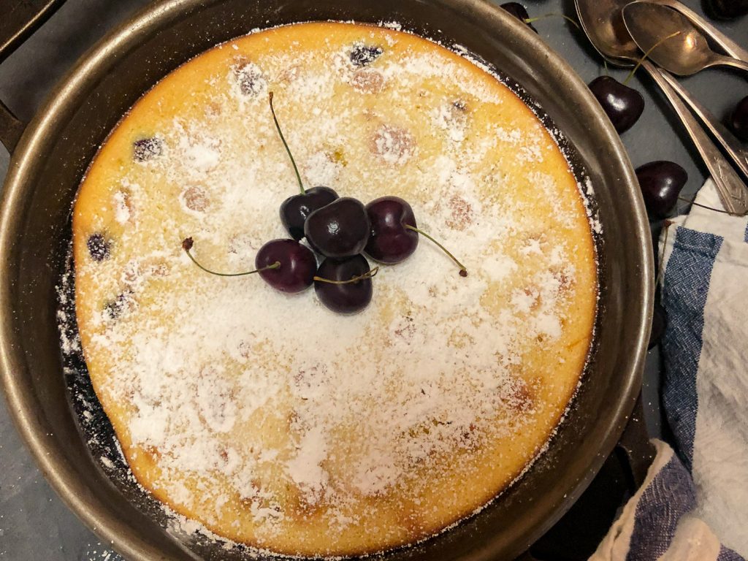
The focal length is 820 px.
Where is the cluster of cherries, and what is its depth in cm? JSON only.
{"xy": [334, 242], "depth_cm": 28.8}
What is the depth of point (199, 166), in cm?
31.7
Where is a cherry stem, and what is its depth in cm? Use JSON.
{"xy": [285, 143], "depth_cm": 29.9}
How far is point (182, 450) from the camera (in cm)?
31.4
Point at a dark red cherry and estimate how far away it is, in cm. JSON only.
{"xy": [391, 230], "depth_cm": 29.7}
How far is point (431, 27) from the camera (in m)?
0.329
